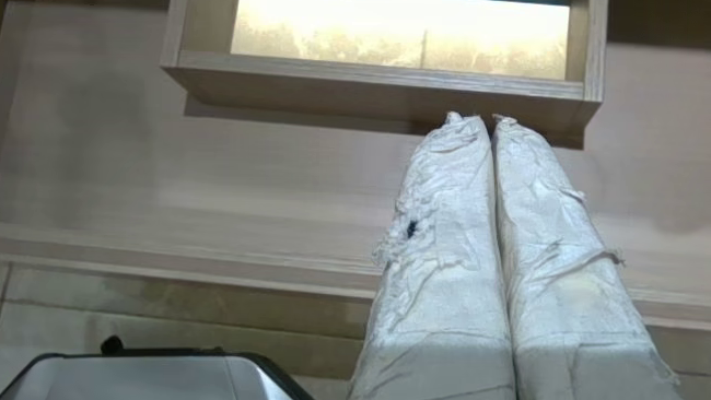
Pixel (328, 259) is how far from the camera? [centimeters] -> 74.7 centimeters
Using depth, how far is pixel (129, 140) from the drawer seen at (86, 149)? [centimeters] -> 4.7 centimeters
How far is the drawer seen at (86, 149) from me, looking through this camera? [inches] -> 31.5 inches
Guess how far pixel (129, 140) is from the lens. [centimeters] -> 79.5 centimeters
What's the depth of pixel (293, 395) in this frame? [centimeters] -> 76.0 centimeters
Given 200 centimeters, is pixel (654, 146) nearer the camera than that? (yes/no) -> yes
